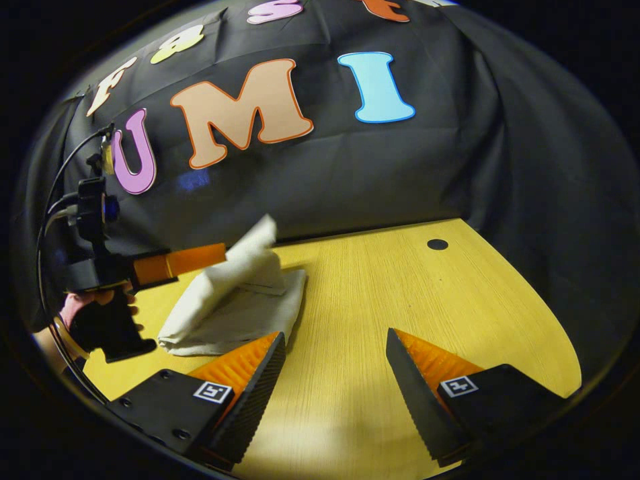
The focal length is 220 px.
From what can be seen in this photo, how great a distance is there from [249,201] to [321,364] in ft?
1.420

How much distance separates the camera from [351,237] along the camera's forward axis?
24.58 inches

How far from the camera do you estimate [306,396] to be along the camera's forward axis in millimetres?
219

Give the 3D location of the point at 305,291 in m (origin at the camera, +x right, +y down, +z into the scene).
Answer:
(-0.032, 0.125, 0.449)

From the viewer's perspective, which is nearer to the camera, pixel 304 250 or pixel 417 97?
pixel 417 97

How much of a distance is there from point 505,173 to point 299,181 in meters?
0.566

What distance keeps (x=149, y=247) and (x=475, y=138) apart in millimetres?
1060

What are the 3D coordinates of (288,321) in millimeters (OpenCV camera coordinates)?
(-59, 164, 358)

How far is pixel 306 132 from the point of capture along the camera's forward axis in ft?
1.398

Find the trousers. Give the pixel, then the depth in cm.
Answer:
(237, 300), 42.9 cm

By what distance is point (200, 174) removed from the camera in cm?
46.3

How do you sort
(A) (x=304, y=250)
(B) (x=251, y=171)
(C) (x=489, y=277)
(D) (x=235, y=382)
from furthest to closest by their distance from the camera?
(A) (x=304, y=250)
(B) (x=251, y=171)
(C) (x=489, y=277)
(D) (x=235, y=382)

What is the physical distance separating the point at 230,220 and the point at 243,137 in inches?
9.67

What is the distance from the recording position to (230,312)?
39.8 centimetres

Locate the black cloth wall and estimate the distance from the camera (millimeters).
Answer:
(506, 165), 390 millimeters

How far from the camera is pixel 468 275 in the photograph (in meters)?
0.380

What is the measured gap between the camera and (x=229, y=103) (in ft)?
1.208

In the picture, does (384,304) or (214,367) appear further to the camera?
(384,304)

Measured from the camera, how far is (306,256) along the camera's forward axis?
1.892ft
